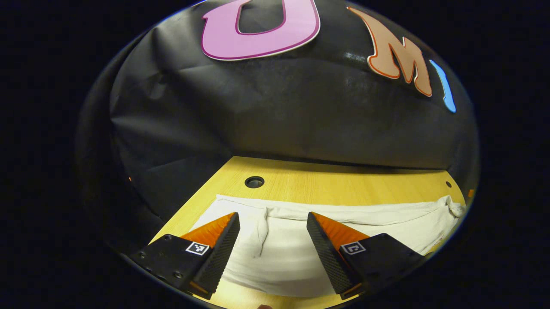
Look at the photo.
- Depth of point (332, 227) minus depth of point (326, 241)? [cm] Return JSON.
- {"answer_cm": 2.0}
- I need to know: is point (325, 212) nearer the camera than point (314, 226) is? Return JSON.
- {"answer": false}
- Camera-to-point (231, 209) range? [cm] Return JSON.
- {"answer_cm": 25.8}
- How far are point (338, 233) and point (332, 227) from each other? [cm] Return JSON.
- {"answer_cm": 1.2}
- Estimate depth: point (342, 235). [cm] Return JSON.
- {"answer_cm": 8.2}
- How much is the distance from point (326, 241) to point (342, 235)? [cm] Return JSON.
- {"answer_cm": 1.6}
